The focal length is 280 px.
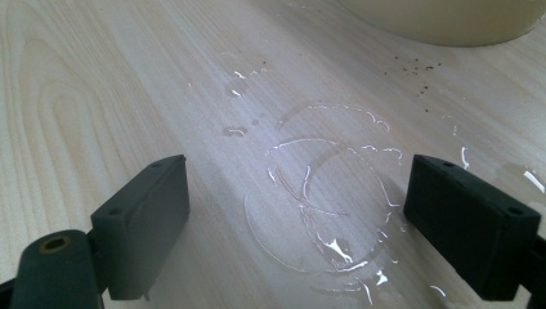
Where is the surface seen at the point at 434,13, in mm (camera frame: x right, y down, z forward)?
(77, -67, 131)

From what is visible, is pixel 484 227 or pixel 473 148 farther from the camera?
pixel 473 148

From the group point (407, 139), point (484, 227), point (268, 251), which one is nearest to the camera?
point (484, 227)

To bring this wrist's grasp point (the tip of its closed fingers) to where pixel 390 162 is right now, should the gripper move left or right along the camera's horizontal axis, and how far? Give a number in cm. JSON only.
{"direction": "right", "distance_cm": 3.8}

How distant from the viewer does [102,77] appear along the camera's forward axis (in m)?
0.135

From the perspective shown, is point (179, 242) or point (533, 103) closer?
point (179, 242)

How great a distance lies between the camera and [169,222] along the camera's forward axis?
0.078 meters

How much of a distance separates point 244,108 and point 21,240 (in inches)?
3.75

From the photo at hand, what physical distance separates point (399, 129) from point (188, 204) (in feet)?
0.299

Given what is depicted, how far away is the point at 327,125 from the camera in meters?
0.120

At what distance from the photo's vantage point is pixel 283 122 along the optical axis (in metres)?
0.121

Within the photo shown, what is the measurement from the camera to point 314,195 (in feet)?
0.345

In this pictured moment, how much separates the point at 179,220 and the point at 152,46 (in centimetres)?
10.0

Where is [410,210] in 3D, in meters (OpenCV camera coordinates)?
(0.049, 0.020, 0.099)

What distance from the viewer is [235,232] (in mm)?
99

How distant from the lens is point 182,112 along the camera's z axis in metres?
0.124

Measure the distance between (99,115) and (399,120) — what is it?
13.2 cm

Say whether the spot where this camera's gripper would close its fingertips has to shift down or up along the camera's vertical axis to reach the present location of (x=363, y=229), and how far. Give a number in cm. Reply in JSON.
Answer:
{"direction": "down", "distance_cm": 1.8}

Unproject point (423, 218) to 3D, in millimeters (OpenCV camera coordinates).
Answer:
(46, 19, 85)

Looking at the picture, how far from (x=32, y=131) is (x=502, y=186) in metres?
0.194

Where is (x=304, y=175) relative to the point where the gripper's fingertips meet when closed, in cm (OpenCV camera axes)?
(0.4, 0.0, -0.3)

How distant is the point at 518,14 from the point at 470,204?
12.3 cm

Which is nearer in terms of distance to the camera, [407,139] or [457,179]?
[457,179]

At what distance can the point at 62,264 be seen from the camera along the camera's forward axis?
0.049 meters

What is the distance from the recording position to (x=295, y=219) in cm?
10.1

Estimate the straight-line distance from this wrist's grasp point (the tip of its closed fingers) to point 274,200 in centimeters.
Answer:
1.4

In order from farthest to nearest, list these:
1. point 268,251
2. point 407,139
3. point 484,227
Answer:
1. point 407,139
2. point 268,251
3. point 484,227
